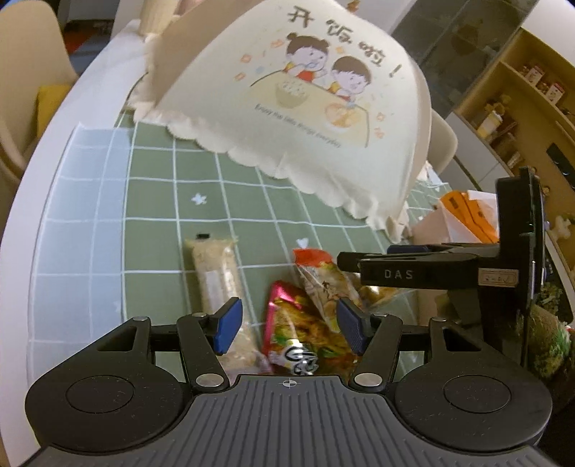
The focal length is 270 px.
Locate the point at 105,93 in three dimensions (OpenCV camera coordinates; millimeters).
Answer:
(-258, -204, 274)

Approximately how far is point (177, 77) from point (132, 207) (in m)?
0.189

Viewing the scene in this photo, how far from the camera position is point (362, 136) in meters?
0.331

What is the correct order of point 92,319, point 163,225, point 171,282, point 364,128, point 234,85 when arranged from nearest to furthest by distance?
1. point 92,319
2. point 171,282
3. point 163,225
4. point 234,85
5. point 364,128

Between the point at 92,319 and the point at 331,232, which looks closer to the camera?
the point at 92,319

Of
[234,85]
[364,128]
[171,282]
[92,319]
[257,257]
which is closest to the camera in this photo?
[92,319]

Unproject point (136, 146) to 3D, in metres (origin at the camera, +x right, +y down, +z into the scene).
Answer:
(-0.164, -0.099, 0.246)

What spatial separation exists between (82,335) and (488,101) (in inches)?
73.98

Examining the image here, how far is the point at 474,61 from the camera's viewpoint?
1.035 meters

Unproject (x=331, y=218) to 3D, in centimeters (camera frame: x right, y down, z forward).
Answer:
(5.4, -2.3, 32.3)

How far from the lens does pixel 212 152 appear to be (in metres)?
0.292

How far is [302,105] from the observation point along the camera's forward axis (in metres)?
0.309

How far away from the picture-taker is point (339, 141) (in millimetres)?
329

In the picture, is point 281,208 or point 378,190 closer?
point 281,208

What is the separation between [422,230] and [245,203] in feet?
0.892

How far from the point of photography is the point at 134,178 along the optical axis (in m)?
0.224

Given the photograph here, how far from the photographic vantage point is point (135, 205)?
0.209 m

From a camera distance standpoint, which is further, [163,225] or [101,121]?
[101,121]

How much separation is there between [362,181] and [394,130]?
0.290 feet

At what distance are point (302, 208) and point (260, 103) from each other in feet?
0.461

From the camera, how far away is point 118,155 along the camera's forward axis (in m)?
0.229

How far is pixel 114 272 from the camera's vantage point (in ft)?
0.554

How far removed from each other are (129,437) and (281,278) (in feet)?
0.661
